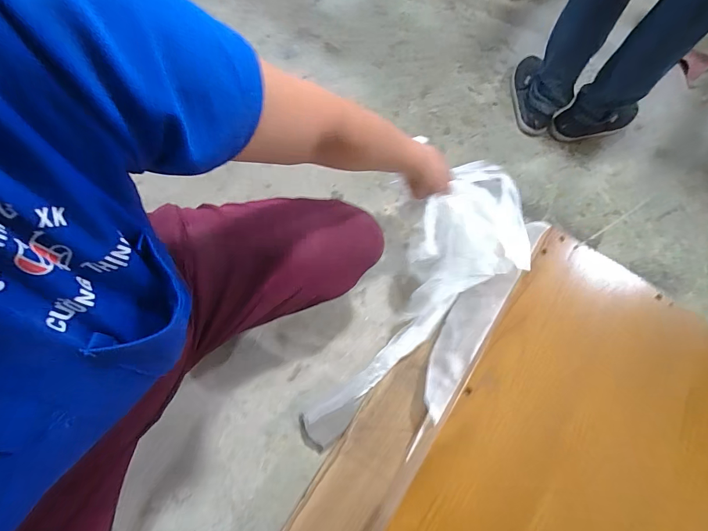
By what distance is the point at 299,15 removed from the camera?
1079 millimetres

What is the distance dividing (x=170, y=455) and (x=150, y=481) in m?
0.052

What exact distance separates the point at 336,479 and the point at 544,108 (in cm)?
100.6

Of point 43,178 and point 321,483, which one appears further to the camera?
point 321,483

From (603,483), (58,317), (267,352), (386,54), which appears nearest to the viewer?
(58,317)

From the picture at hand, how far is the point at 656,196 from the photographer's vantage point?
37.21 inches

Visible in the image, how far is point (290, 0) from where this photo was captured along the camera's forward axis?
1.100m

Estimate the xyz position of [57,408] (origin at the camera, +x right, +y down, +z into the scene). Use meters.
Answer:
(-0.176, 0.085, 0.209)

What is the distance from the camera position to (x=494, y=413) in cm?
49.5

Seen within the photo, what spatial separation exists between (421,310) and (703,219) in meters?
0.871

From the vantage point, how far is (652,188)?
955mm

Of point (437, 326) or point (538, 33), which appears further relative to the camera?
point (538, 33)

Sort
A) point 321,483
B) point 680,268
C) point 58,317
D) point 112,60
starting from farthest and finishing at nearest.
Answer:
point 680,268
point 321,483
point 58,317
point 112,60

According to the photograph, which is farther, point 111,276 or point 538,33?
point 538,33

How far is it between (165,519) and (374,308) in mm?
542

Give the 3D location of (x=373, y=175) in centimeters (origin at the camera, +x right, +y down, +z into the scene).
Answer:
(4.8, -22.3, 87.3)

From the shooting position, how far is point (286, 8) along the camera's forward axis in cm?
109.9

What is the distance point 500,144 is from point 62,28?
1013mm

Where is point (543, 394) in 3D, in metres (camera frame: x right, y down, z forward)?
(0.270, 0.185, 0.502)

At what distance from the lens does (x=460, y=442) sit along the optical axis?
482 mm

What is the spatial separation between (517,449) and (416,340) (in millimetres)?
216

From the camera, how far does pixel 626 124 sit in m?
1.003

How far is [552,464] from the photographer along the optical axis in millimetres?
469
